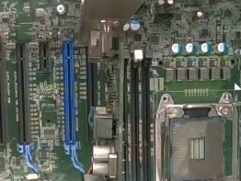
<question>How far back from the lens is the spot at (15, 84), in metres? A rough figure will do.</question>
<answer>0.32 metres.</answer>
<question>Next, the distance between the spot at (197, 42) and the socket at (195, 146). I need it in metres. A rough figure will do.</question>
<answer>0.09 metres.</answer>
<question>Please tell me the depth of the socket at (195, 146) as seen from the camera. I need it in metres. A rough figure will do.</question>
<answer>0.34 metres.</answer>
